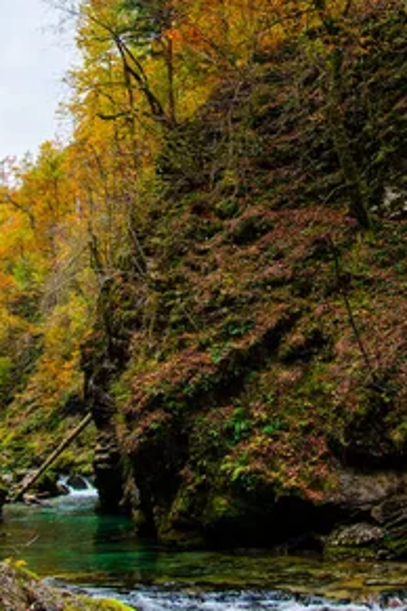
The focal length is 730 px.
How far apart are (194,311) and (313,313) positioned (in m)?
3.08

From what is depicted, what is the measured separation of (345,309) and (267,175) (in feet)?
17.3

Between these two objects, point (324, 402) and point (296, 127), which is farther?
point (296, 127)

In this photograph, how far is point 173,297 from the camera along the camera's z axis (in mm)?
16263

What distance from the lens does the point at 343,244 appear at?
44.0ft

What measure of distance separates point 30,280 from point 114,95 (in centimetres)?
1873

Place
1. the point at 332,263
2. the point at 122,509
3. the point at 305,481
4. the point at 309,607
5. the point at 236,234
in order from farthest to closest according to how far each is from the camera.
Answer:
the point at 122,509, the point at 236,234, the point at 332,263, the point at 305,481, the point at 309,607

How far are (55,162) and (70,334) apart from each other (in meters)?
13.8

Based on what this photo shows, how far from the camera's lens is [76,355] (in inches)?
1124

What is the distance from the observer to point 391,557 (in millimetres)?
9858

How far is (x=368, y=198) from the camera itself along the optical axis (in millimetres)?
13626

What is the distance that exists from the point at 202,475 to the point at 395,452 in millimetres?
3669

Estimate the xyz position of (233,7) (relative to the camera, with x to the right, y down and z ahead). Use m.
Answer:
(0.68, -7.03, 16.42)

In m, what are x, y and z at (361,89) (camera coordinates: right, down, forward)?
(3.48, -4.74, 15.34)

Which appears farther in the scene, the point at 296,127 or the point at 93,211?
the point at 93,211

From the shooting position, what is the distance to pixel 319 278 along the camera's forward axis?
13.3 metres

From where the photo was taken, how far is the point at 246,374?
13193 mm

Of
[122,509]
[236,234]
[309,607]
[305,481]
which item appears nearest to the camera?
[309,607]

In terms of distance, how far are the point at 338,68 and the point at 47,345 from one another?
74.8ft

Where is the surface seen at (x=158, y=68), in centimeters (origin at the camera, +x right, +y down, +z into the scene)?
(-148, -760, 2279)

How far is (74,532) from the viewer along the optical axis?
17.2 meters

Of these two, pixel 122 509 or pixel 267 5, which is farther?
pixel 122 509

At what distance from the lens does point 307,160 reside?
52.4 feet
